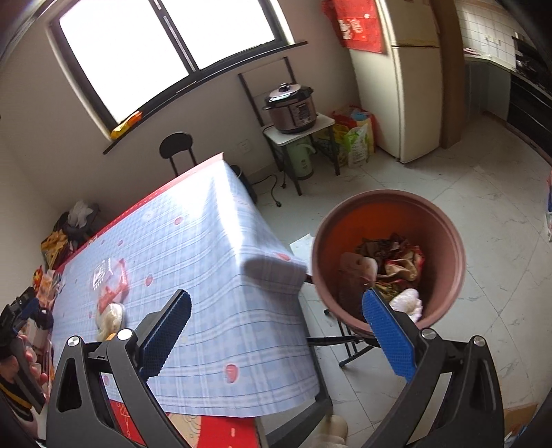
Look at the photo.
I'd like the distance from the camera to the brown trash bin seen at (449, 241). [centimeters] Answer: approximately 27.0 centimeters
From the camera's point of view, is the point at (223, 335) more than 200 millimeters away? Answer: yes
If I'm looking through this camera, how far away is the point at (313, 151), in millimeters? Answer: approximately 1412 millimeters
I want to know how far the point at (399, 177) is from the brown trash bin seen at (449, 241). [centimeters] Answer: approximately 120.6 centimeters
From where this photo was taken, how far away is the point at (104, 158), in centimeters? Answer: approximately 108.1 centimeters
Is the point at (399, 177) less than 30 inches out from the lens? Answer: no
